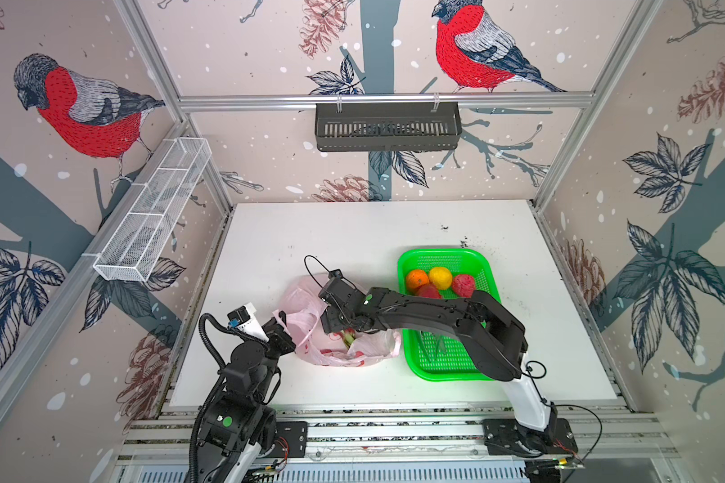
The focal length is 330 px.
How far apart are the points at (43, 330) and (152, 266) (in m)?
0.19
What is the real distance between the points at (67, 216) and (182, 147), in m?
0.38
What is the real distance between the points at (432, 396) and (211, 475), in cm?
50.4
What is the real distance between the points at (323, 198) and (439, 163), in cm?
45.5
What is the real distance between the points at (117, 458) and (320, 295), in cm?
58.1
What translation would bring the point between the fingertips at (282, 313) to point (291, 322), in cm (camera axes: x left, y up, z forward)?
-2.3, -2.2, -0.3
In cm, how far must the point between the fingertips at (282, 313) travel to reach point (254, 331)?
11.0
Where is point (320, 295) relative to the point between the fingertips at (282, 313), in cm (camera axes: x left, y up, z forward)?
-10.0, 5.5, -6.5
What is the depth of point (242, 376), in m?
0.55
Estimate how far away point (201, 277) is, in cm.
110.5
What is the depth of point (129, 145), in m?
0.80
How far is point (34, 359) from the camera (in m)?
0.52
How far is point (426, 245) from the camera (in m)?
1.13
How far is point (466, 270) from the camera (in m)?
0.98
